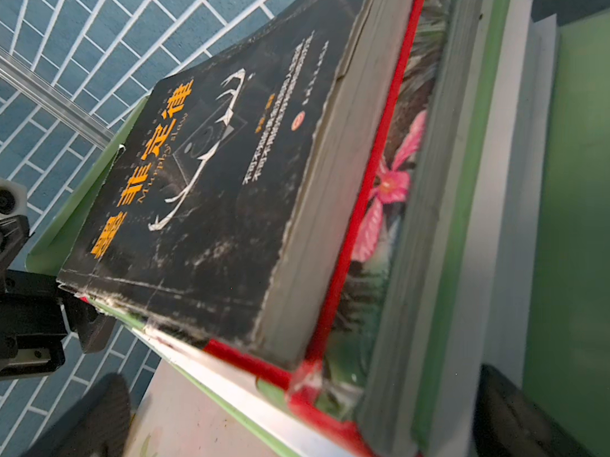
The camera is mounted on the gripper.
What is the current distance between the fingertips and the black book?
5.0 centimeters.

